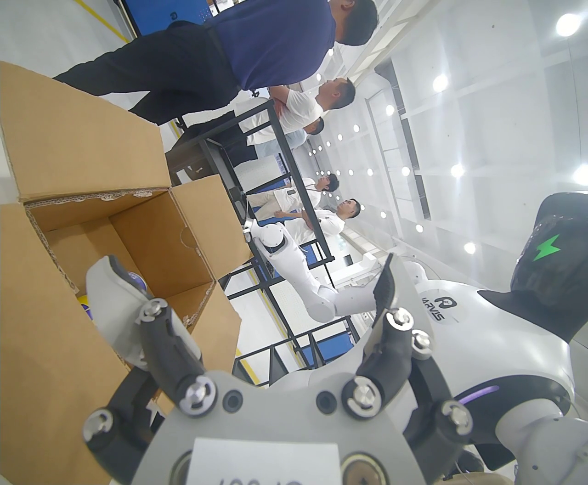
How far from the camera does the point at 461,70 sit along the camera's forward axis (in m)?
3.620

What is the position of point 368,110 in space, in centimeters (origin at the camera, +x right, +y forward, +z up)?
(230.3, 564.0, 357.0)

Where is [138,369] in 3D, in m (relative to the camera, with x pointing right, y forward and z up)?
(-0.056, 0.083, -0.048)

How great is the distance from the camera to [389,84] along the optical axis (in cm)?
501.7

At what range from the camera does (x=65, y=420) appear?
135mm

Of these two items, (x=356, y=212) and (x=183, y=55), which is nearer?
(x=183, y=55)

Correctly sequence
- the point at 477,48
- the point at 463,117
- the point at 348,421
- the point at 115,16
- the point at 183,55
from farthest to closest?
1. the point at 463,117
2. the point at 477,48
3. the point at 115,16
4. the point at 183,55
5. the point at 348,421

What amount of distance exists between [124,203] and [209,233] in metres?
0.162

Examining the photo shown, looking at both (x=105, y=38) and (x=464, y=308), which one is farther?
(x=105, y=38)

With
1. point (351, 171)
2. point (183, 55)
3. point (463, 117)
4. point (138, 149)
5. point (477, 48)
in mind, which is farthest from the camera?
point (351, 171)

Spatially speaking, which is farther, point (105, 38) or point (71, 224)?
point (105, 38)

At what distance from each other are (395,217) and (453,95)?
3.018 meters

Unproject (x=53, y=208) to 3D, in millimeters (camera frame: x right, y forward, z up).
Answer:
(-250, 226, 41)

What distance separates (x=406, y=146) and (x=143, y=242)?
6.450 m

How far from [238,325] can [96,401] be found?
1.219 ft

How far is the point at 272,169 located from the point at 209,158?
6.886ft

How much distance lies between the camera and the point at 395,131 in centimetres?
536.3

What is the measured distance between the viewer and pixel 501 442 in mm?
280

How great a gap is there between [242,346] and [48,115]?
2359 mm

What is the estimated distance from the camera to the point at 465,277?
16.297 feet

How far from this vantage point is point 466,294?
1.303 ft

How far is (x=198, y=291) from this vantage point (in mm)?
470

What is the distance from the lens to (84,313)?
190 millimetres
